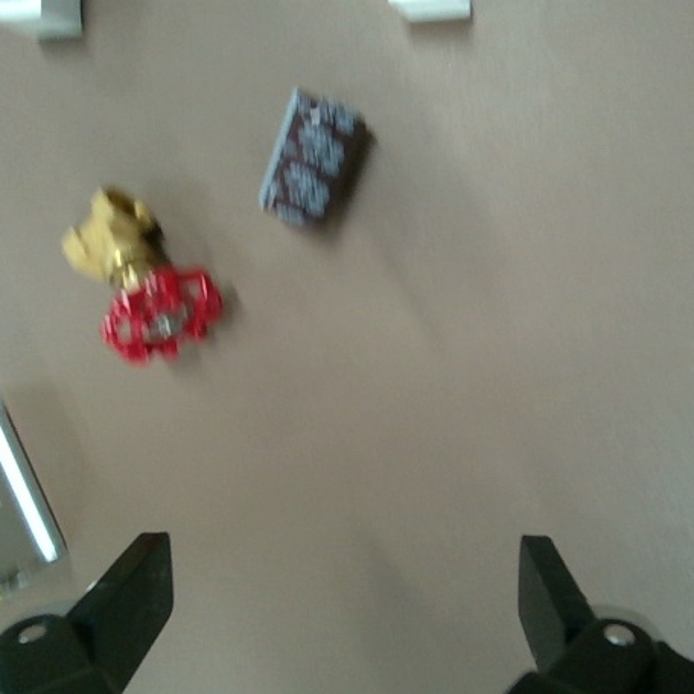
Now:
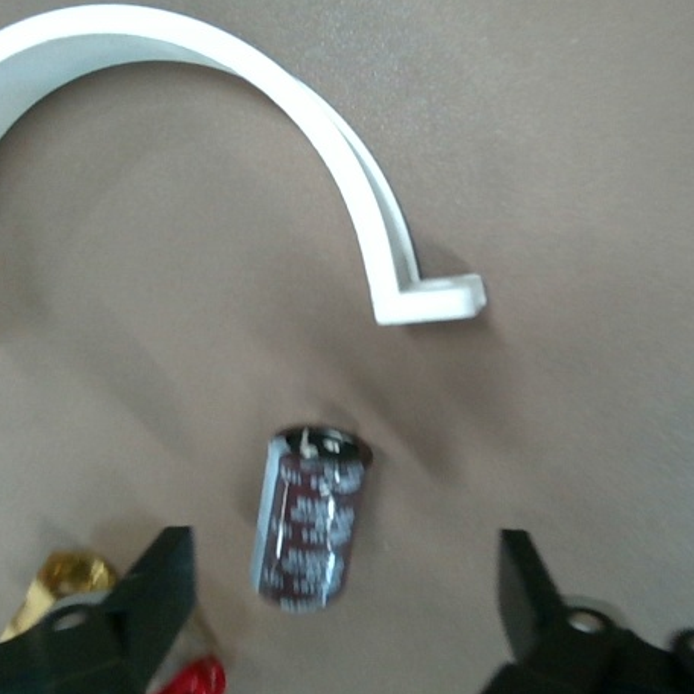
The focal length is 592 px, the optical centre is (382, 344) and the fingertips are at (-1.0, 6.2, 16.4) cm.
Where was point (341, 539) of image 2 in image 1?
[330, 169]
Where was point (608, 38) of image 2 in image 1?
out of view
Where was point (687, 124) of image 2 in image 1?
out of view
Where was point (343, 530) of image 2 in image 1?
[333, 162]
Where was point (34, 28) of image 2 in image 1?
out of view
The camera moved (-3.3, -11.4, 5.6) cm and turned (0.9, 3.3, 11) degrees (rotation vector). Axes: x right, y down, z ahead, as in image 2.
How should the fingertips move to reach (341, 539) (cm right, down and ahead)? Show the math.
Match in image 1: (330, 169)
Lens distortion: small
With the camera's turn undone = (330, 169) rotated by (-0.9, -3.3, -11) degrees = (264, 194)
Shift in y = 194 - 539 = -345 px
Pixels from centre = 194 - 344 = -150 px
Depth = (focal length * move down - pixels from centre * move ahead) / shift = (592 * (-11.4) - (-150) * 5.6) / (-345) = (-6748.8 - (-840)) / (-345) = -5908.8 / (-345) = 17.1 cm
Right of the camera = (x - centre x) * depth / focal length = (341 - 382) * 17.1 / 592 = -1.2 cm
Down from the camera = (y - centre y) * depth / focal length = (539 - 344) * 17.1 / 592 = 5.6 cm
Offset = (right, down, depth) - fingertips = (-1.2, 5.6, 17.1) - (-1.0, 6.2, 16.4) = (-0.2, -0.6, 0.7) cm
Between the fingers? maybe
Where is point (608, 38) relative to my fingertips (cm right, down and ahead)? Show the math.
Match in image 1: out of view, so can't triangulate
Estimated depth: about 15.2 cm
Right of the camera = (x - centre x) * depth / focal length = (608 - 382) * 15.2 / 592 = 5.8 cm
Down from the camera = (y - centre y) * depth / focal length = (38 - 344) * 15.2 / 592 = -7.9 cm
Offset = (right, down, depth) - fingertips = (5.8, -7.9, 15.2) - (-1.0, 6.2, 16.4) = (6.8, -14.1, -1.2) cm
Between the fingers? no
